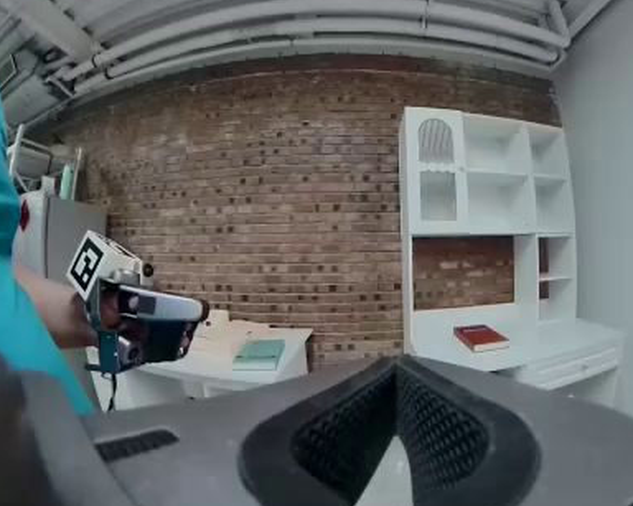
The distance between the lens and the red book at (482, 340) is 0.87 meters.
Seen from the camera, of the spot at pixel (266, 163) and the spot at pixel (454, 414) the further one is the spot at pixel (266, 163).
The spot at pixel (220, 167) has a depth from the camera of 1.62 meters.
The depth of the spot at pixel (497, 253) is 1.27 meters.
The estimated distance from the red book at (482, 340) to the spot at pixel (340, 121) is 1.46 meters.
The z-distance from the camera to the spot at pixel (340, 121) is 1.46 meters.
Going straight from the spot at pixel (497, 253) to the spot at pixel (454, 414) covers 1.61 meters.
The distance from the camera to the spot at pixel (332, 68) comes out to 1.48 meters.
